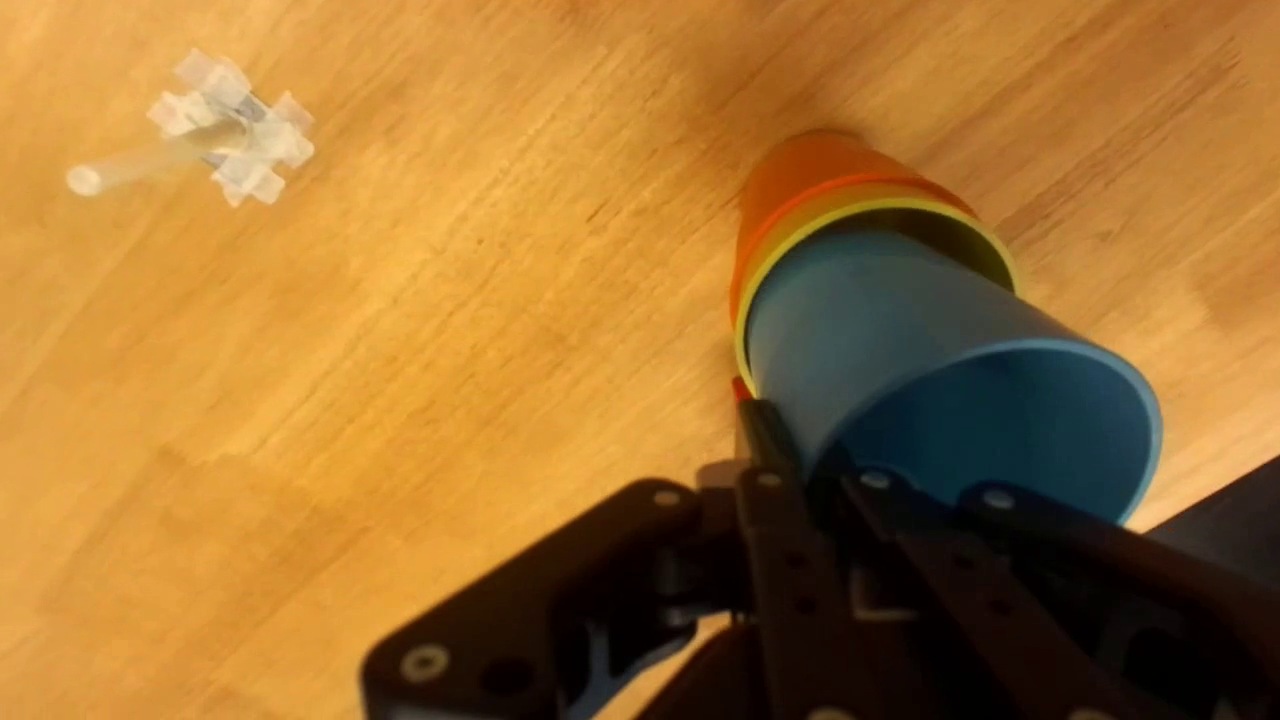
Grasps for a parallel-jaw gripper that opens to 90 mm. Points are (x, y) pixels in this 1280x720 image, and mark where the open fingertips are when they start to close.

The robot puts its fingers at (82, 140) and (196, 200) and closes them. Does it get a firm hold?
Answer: Yes

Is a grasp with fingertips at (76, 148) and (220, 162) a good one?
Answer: Yes

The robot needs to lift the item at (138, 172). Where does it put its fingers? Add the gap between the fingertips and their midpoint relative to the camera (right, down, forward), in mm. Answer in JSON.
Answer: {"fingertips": [[84, 148], [200, 197]], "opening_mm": 30, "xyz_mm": [-138, -53, 203]}

